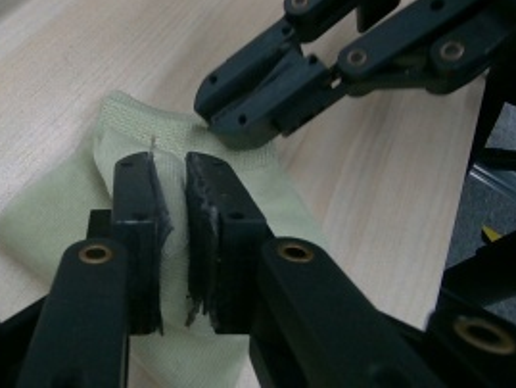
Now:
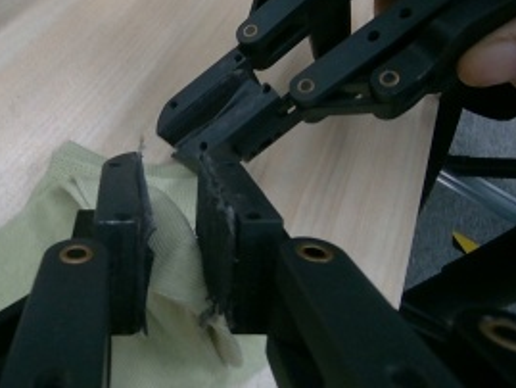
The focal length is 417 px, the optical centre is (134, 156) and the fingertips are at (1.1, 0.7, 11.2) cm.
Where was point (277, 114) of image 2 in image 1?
[321, 87]
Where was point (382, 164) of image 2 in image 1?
[423, 146]
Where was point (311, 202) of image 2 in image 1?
[350, 179]
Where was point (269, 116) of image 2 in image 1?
[313, 89]
